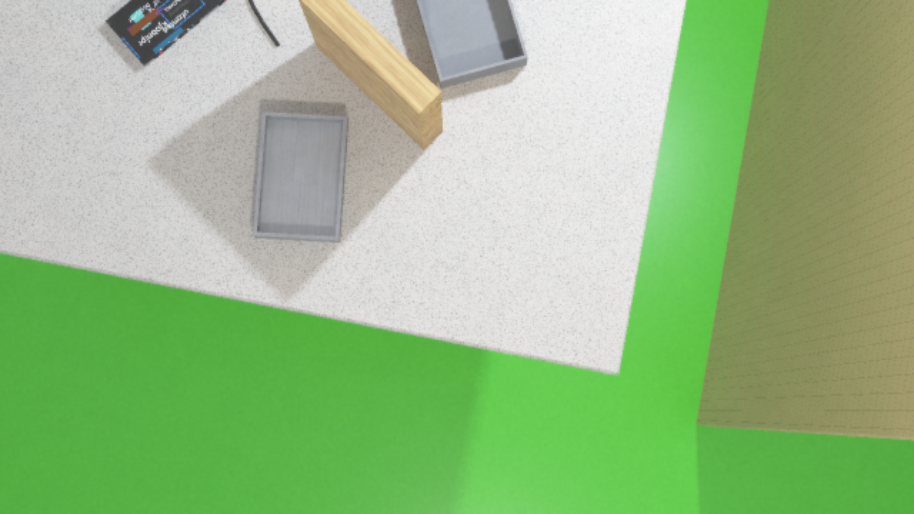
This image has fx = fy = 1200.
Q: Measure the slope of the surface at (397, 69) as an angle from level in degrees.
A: 0 deg.
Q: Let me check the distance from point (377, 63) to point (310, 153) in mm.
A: 171 millimetres.
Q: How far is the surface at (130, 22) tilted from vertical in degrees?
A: 90 deg.
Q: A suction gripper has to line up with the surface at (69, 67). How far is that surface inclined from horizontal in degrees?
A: 0 deg.
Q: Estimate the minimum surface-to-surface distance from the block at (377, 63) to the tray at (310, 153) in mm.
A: 30 millimetres.
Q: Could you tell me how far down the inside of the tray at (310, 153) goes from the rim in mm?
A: 13 millimetres.
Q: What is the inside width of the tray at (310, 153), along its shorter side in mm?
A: 75 millimetres.
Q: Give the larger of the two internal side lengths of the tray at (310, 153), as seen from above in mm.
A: 115 millimetres.
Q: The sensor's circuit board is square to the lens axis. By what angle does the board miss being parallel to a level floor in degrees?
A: 7 deg.
